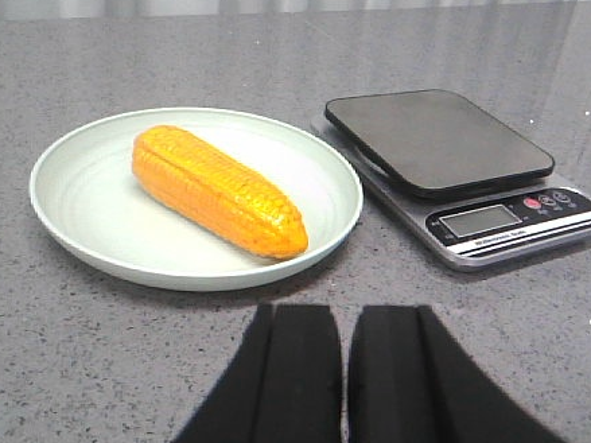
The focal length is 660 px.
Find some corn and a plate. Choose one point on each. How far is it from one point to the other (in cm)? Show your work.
Corn: pixel (182, 170), depth ~ 38.8 cm
Plate: pixel (89, 201), depth ~ 40.5 cm
Difference across the image ~ 6.3 cm
Depth difference = 40.5 - 38.8 = 1.7 cm
Total distance = sqrt(difference across the image**2 + depth difference**2) = sqrt(6.3**2 + 1.7**2) = 6.5 cm
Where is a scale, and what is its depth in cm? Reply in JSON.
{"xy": [517, 210], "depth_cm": 44.2}
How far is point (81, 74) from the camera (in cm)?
58.5
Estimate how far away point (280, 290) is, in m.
0.369
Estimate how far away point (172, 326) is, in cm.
33.3
